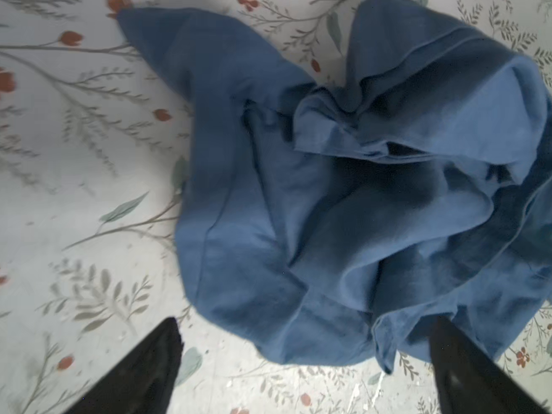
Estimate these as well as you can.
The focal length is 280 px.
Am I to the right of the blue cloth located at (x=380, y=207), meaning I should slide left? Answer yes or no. no
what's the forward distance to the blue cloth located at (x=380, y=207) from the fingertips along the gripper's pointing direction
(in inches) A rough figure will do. The axial distance from the jaws to the blue cloth located at (x=380, y=207) is 3 inches.
